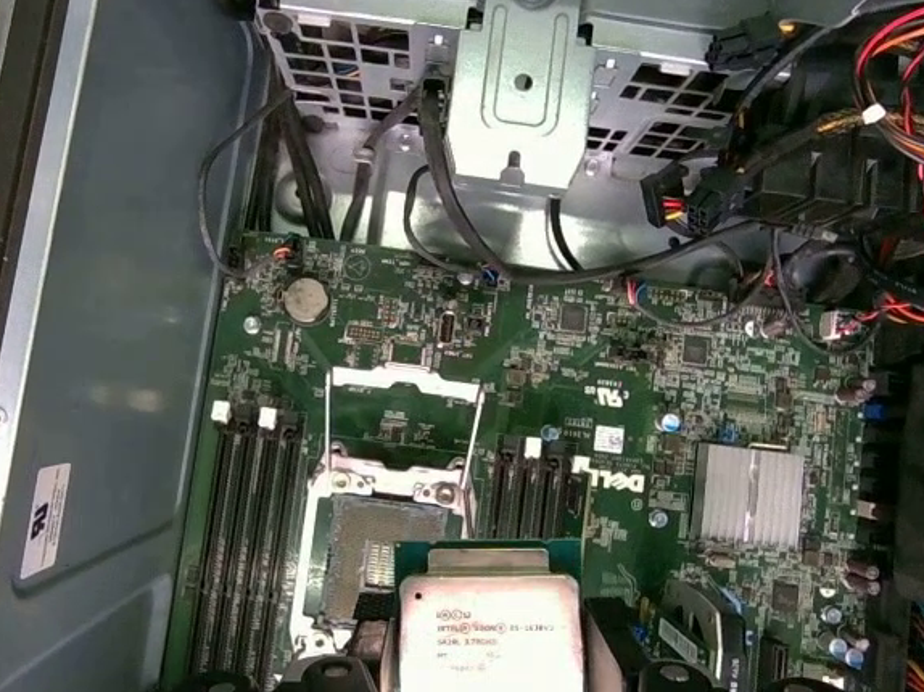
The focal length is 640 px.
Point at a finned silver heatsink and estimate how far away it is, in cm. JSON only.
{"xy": [752, 494], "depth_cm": 27.7}
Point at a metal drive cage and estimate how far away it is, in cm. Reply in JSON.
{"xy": [535, 70], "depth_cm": 21.9}
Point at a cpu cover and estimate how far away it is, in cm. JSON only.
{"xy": [404, 378], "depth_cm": 29.1}
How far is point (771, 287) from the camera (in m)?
0.291
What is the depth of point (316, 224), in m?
0.307
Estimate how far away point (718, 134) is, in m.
0.218
